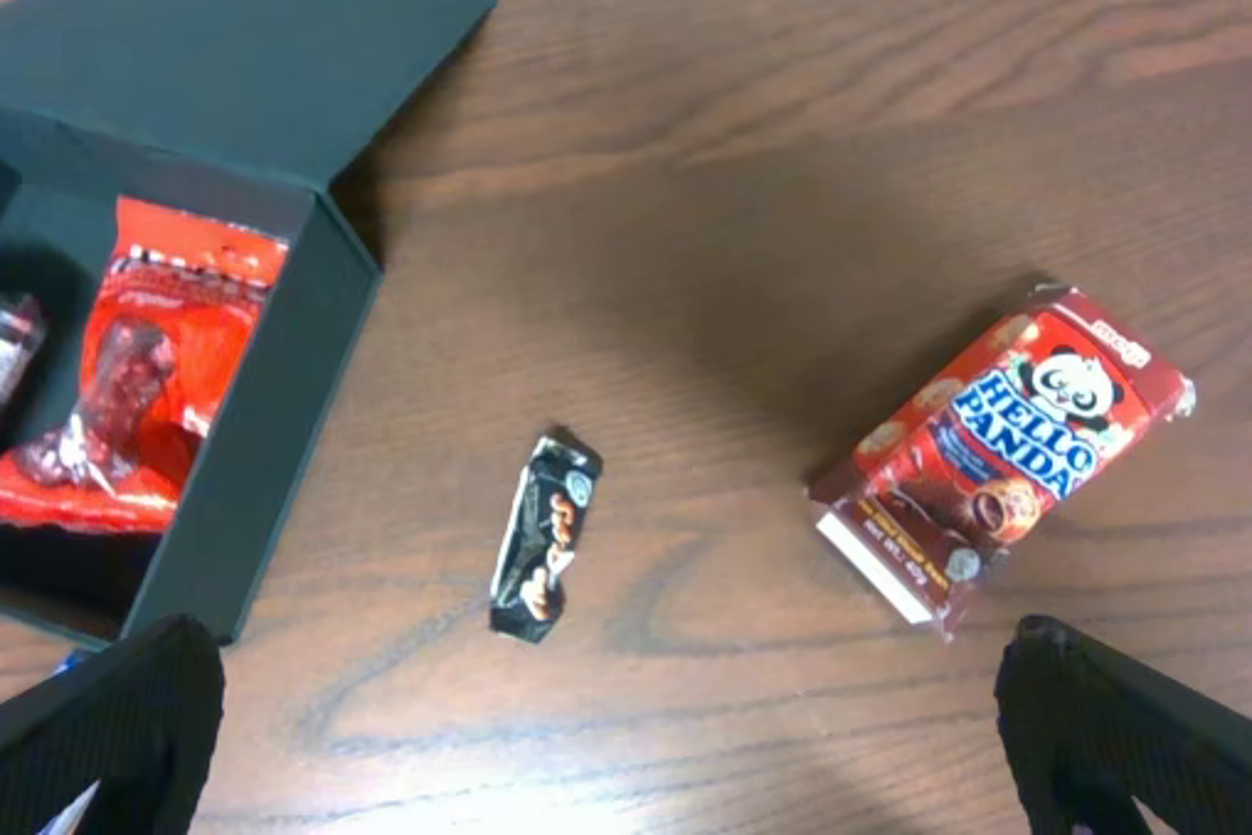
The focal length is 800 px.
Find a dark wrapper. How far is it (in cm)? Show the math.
Pixel: (560, 474)
Edges: (516, 635), (569, 440)
Apparent span = √((569 − 516)² + (635 − 440)²) = 202 px
Real span ≈ 8.3 cm
Distance from the camera = focal length × real span / apparent span = 800 × 8.3 / 202 = 32.9 cm
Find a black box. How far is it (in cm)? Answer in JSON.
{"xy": [183, 82], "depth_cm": 33.0}
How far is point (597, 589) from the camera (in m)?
0.343
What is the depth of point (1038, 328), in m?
0.327
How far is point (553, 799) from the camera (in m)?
0.322
